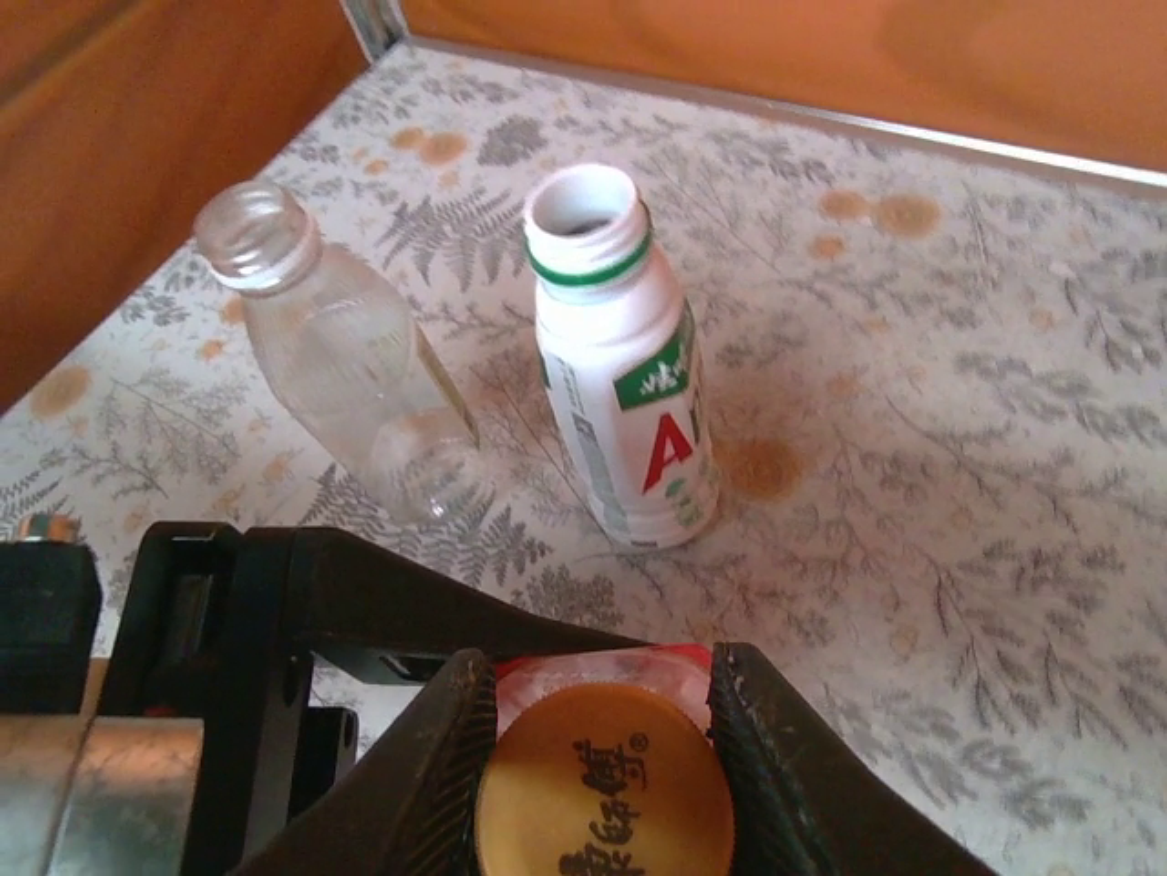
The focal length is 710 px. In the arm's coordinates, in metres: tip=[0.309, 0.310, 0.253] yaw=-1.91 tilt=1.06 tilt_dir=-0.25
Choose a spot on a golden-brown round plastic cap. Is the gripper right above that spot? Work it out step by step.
Golden-brown round plastic cap: at (604, 796)
Spot straight below the gripper: (601, 682)
Offset right in the picture ≈ 0.002 m
Offset up in the picture ≈ -0.015 m
Picture right, in the arm's axes = (cos(yaw), sin(yaw)) = (cos(-1.91), sin(-1.91)) = (-0.333, -0.943)
Picture up, in the arm's axes = (-sin(yaw), cos(yaw)) = (0.943, -0.333)
Move = offset right × picture right + offset up × picture up = 0.002 × (-0.333, -0.943) + (-0.015) × (0.943, -0.333) = (-0.015, 0.003) m
Target = tip + move = (0.309, 0.310) + (-0.015, 0.003) = (0.294, 0.313) m
Length of the move = √((-0.015)² + 0.003²) = 0.015 m
Lined up (within 0.02 m)? 0.015 < 0.02, so yes
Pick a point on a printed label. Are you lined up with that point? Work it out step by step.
Printed label: at (631, 393)
Spot straight below the gripper: (601, 682)
Offset right in the picture ≈ -0.004 m
Offset up in the picture ≈ 0.128 m
Picture right, in the arm's axes = (cos(yaw), sin(yaw)) = (cos(-1.91), sin(-1.91)) = (-0.333, -0.943)
Picture up, in the arm's axes = (-sin(yaw), cos(yaw)) = (0.943, -0.333)
Move = offset right × picture right + offset up × picture up = -0.004 × (-0.333, -0.943) + 0.128 × (0.943, -0.333) = (0.122, -0.039) m
Target = tip + move = (0.309, 0.310) + (0.122, -0.039) = (0.431, 0.271) m
Length of the move = √(0.122² + (-0.039)²) = 0.128 m
Lined up (within 0.02 m)? 0.128 ≥ 0.02, so no
